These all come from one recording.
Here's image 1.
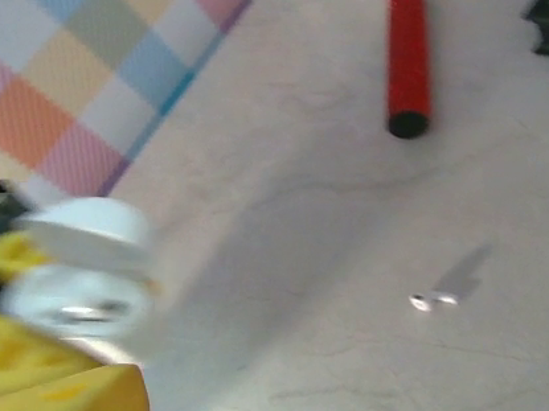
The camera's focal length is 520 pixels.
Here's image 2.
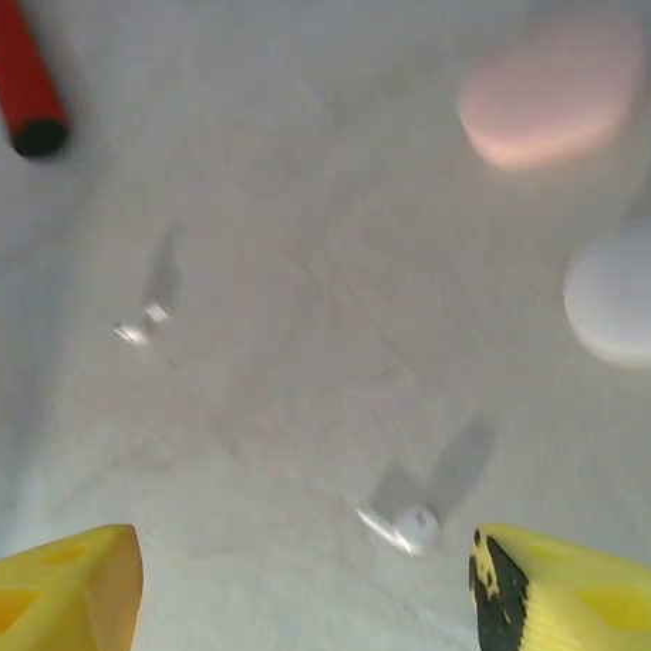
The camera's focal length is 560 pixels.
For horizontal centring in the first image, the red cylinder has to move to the left.
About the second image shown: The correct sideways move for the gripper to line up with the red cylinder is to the left.
